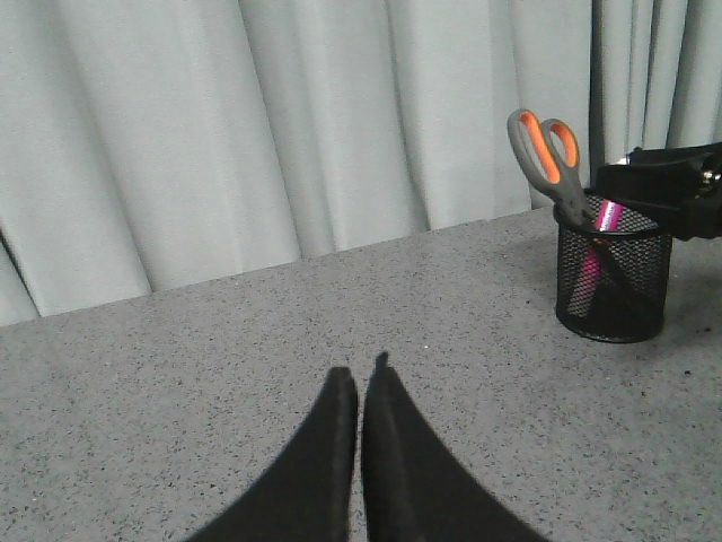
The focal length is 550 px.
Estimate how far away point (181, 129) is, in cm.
53.1
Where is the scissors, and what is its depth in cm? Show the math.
Location: (560, 183)
Endpoints: (535, 116), (570, 220)
Span in pixels = √((570 - 535)² + (220 - 116)²) = 110 px
Real span ≈ 8.4 cm
Distance from the camera = focal length × real span / span in pixels = 550 × 8.4 / 110 = 42.0 cm
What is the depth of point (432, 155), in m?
0.61
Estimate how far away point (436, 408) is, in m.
0.39
